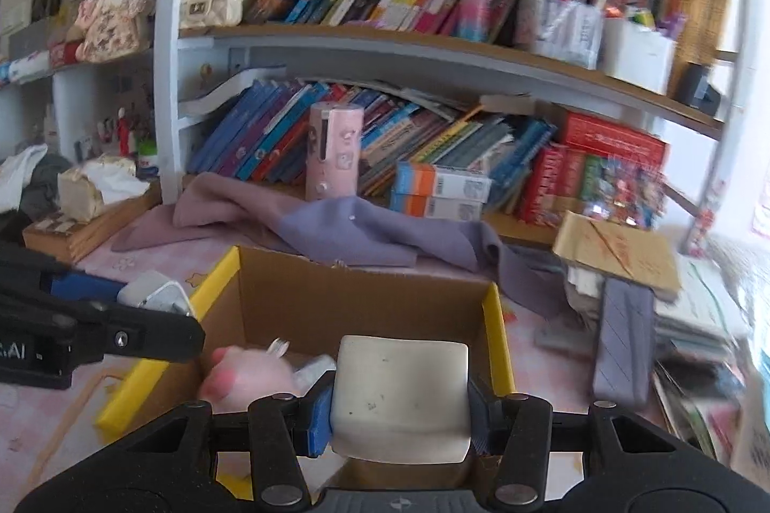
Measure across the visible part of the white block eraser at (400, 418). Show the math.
Real size ≈ 4.2 cm
Edge pixels: (397, 464), (406, 339)
Size in pixels = √((406 - 397)² + (464 - 339)²) = 125 px
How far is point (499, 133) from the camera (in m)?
0.615
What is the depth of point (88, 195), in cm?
46.1
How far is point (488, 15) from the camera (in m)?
0.491
